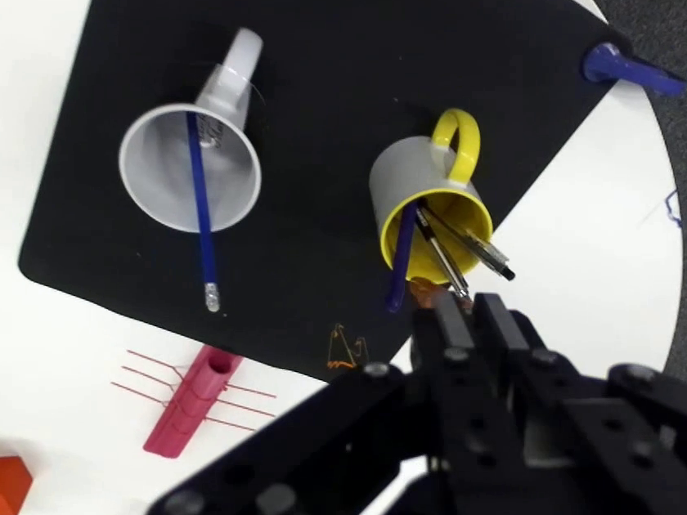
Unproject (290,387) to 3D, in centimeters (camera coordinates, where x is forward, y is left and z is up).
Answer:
(64.2, 5.7, -14.2)

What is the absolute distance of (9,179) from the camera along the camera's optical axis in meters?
0.49

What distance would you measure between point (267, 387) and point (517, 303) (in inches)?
10.94

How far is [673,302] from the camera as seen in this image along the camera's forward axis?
0.59m

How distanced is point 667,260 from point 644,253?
2.8cm

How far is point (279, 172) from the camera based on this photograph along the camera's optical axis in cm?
49.3

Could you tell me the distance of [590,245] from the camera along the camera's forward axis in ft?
1.79

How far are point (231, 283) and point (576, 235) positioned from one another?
0.32 m

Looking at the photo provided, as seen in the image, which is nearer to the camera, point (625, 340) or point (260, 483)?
point (260, 483)

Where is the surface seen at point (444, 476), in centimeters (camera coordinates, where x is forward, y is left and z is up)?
(9.0, -1.6, -3.4)

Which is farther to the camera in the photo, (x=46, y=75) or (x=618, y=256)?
(x=618, y=256)

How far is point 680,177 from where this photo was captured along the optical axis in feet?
4.57

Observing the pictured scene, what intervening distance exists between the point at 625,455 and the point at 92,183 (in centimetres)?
48.4

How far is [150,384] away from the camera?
0.63m

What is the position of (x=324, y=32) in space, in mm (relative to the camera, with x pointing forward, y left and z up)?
(430, 14, 163)

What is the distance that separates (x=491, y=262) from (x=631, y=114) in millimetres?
189

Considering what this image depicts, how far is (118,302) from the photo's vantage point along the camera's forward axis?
56.6 cm

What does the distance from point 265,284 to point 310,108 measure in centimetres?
17.7

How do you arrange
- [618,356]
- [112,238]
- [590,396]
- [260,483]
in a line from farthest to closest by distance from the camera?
[618,356] → [112,238] → [590,396] → [260,483]

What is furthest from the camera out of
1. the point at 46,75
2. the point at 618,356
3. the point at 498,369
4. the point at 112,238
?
the point at 618,356

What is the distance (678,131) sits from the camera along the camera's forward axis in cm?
132.7

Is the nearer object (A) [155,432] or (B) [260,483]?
(B) [260,483]

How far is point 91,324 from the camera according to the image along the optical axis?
1.918 feet
